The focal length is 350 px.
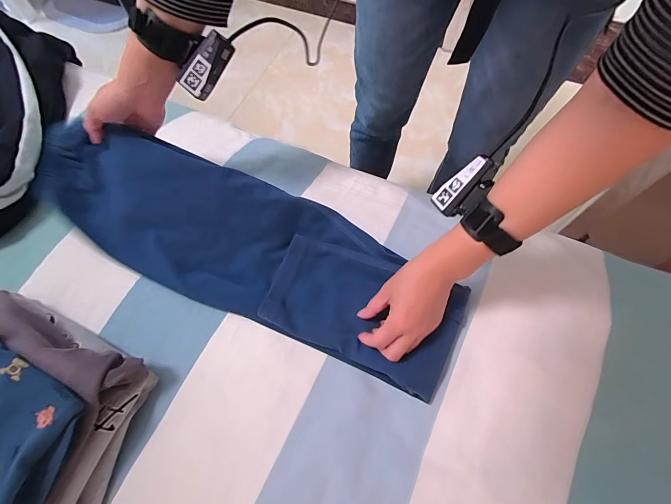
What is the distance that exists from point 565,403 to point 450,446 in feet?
0.47

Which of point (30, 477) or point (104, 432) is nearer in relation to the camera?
point (30, 477)

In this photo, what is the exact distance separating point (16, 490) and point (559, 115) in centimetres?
58.9

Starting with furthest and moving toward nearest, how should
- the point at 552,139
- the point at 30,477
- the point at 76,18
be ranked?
the point at 76,18 → the point at 30,477 → the point at 552,139

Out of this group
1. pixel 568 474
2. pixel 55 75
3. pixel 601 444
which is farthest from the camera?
pixel 55 75

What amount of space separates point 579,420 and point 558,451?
0.04 m

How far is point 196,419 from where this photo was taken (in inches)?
16.79

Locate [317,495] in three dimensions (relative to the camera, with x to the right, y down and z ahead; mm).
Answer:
(-20, 266, 380)

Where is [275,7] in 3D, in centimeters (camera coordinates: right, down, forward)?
(-25.3, -102.5, 145.9)

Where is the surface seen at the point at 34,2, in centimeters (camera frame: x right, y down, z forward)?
(-138.6, -114.9, 160.0)

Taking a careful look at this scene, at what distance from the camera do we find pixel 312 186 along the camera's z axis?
565 millimetres

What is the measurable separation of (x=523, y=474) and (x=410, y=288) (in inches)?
9.37

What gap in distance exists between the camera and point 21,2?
153.2 cm

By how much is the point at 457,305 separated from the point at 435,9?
434 mm

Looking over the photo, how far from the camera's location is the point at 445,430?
405 millimetres

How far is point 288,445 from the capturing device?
0.40 meters

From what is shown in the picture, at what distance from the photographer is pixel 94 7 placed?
67.13 inches

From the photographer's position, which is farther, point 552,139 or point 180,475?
point 180,475

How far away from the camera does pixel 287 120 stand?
126.9 cm

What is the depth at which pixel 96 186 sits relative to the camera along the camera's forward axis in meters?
0.48

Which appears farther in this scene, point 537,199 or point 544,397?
point 544,397

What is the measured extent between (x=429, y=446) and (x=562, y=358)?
0.19 m

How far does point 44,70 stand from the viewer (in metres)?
0.65
